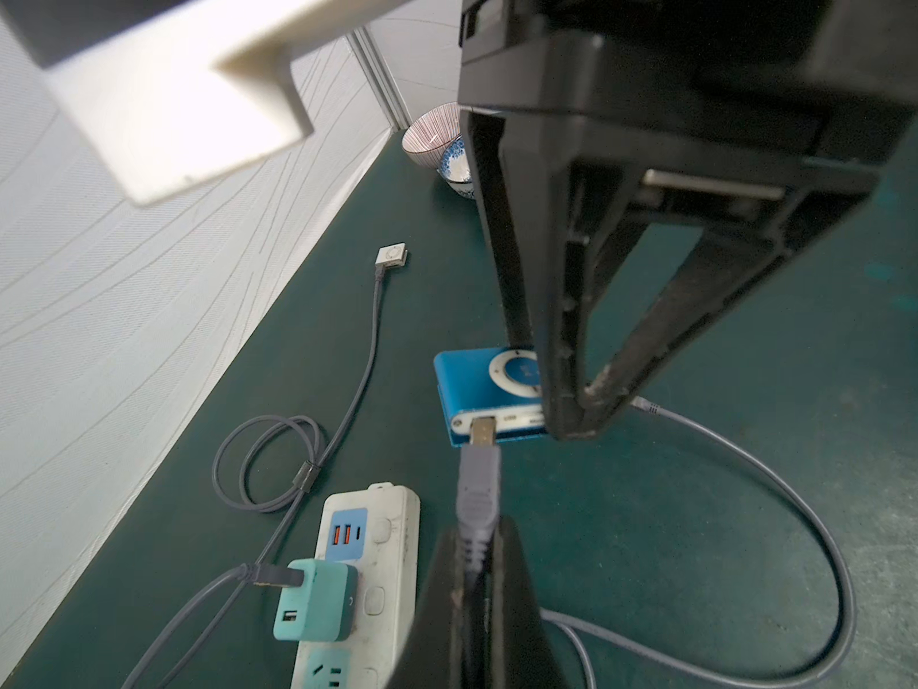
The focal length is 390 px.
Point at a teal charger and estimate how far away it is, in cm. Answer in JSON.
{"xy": [317, 604], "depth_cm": 23.8}
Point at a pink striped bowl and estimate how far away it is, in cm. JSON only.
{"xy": [432, 132], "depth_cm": 59.7}
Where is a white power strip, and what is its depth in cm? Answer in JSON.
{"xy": [370, 520], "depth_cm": 29.9}
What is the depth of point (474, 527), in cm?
8.8
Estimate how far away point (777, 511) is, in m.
0.236
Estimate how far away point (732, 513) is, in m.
0.243
